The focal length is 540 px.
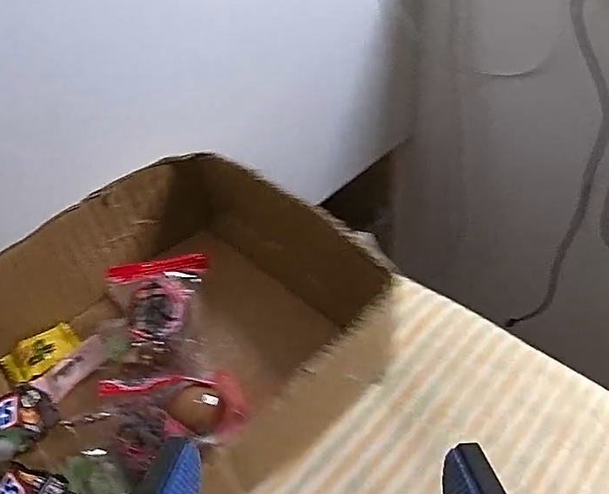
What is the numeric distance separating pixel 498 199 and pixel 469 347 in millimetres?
384

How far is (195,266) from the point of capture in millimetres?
286

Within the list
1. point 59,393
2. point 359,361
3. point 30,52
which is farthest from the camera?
point 30,52

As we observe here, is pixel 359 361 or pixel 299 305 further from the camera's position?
pixel 299 305

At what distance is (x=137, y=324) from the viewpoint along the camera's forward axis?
0.819 feet

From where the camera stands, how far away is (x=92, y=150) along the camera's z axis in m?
0.34

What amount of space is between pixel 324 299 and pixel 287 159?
10.00 inches

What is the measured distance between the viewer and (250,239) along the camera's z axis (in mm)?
316

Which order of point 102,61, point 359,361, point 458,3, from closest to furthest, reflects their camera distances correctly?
point 359,361 → point 102,61 → point 458,3

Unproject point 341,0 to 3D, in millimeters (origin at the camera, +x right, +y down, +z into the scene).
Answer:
(33, -230, 463)

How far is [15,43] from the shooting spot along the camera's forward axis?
0.883 feet

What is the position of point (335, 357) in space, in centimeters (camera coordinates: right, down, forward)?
(1.2, 4.1, 19.9)

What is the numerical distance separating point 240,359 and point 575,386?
17.2cm

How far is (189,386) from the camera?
234mm

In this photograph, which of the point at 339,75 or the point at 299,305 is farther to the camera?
the point at 339,75

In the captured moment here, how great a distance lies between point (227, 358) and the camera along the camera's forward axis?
0.27 meters

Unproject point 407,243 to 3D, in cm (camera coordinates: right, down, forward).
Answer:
(14.5, -0.6, 75.6)

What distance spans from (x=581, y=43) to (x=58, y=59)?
1.431ft

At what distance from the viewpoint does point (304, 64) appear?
46.8 centimetres

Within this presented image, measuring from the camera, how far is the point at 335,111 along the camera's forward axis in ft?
1.74

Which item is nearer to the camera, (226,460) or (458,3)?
(226,460)

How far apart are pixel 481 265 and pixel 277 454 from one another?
523 millimetres

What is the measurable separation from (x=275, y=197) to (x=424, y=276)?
0.53 metres
